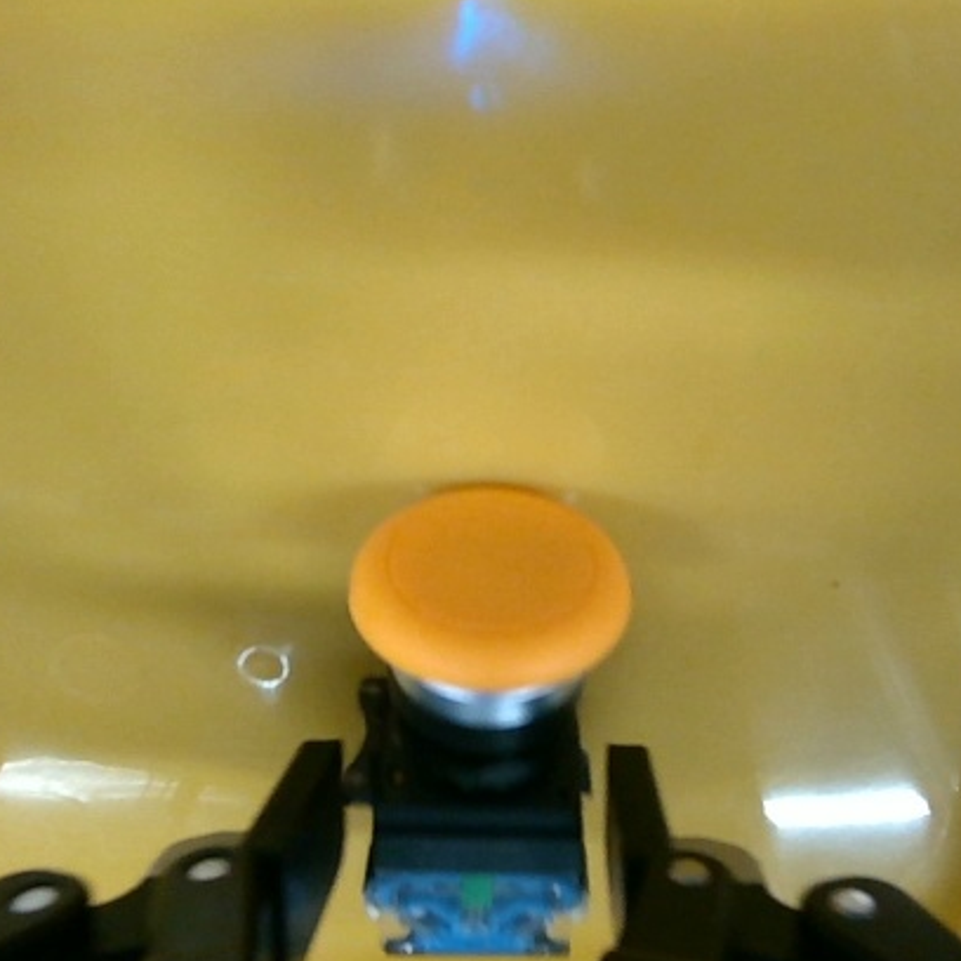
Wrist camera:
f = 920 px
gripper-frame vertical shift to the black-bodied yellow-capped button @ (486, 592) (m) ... up 0.05
